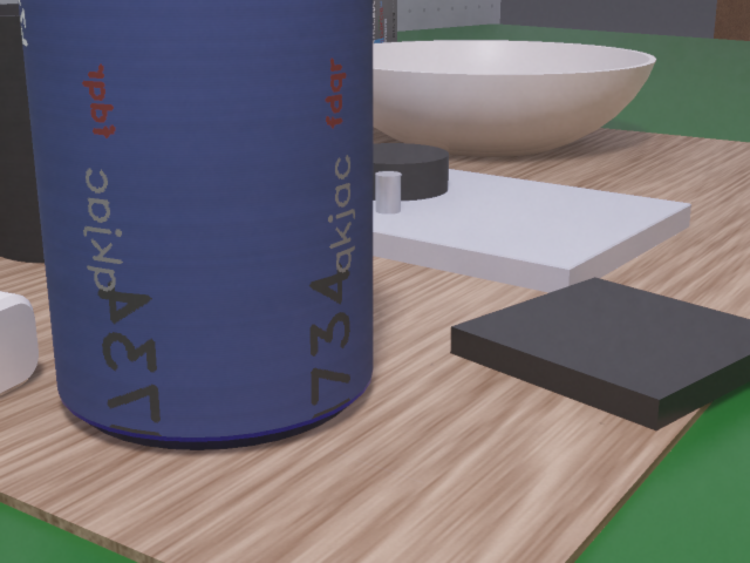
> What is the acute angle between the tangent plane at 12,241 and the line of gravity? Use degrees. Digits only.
8
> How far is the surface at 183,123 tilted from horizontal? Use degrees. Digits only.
90
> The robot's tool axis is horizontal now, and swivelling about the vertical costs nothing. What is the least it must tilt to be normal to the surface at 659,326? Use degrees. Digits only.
90
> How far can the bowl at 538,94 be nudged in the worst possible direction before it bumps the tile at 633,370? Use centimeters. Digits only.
17.8
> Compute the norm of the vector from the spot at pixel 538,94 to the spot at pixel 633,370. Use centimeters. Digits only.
25.2
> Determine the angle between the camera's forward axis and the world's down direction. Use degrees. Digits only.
72
